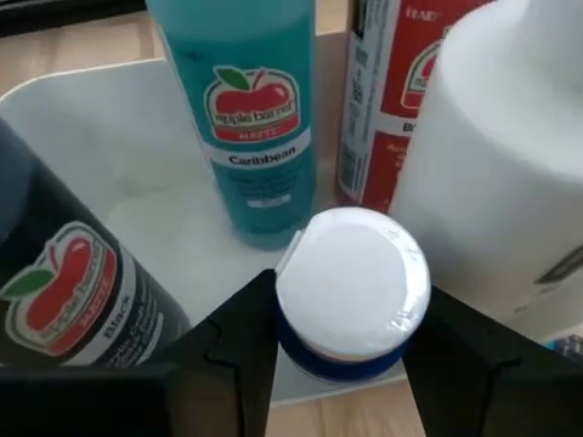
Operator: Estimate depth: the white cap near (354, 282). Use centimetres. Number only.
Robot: 7.0
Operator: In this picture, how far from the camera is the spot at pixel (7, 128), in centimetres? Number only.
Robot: 7.8
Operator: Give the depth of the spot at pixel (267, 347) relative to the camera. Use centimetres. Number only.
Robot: 8.4
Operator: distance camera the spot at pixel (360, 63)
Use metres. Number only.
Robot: 0.144
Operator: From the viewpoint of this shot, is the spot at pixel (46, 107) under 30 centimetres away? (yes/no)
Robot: yes
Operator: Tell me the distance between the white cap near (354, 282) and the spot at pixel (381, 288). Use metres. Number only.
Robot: 0.005
